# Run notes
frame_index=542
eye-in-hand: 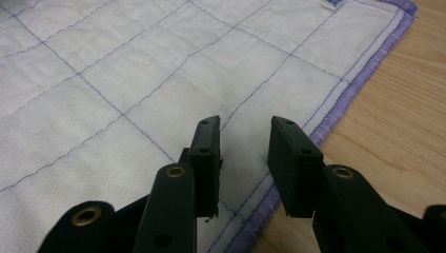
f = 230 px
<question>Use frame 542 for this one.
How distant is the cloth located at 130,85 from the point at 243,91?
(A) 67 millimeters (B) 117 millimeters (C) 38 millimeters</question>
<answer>(A) 67 millimeters</answer>
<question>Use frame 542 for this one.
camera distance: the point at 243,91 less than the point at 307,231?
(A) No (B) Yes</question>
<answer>(A) No</answer>
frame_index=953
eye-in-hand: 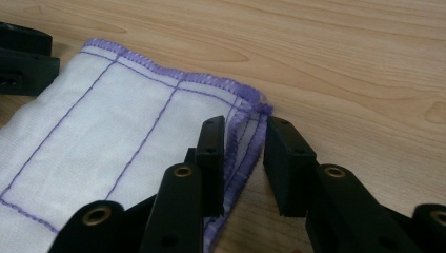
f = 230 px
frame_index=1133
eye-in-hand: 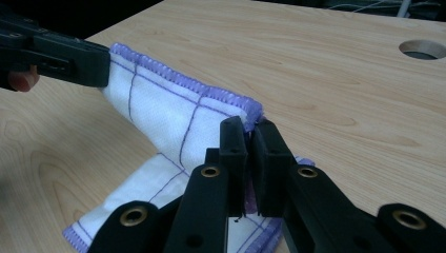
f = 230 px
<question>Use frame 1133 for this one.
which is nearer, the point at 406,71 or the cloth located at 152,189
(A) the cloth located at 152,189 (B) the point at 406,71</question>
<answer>(A) the cloth located at 152,189</answer>
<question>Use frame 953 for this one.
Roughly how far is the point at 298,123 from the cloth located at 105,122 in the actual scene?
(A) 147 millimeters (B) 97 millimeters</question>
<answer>(B) 97 millimeters</answer>
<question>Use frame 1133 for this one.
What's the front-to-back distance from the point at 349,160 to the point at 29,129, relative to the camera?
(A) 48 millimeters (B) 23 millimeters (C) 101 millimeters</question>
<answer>(C) 101 millimeters</answer>
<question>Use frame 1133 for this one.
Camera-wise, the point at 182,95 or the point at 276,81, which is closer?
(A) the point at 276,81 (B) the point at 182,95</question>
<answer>(B) the point at 182,95</answer>
